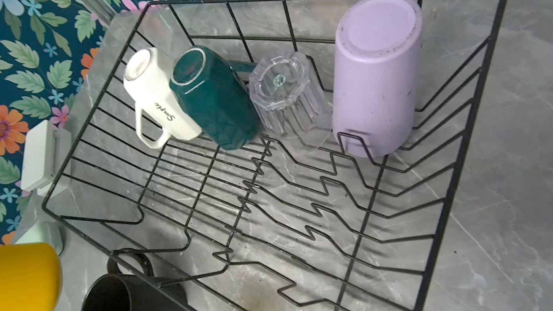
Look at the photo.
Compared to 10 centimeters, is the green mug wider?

nope

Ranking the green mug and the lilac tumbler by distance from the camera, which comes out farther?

the green mug

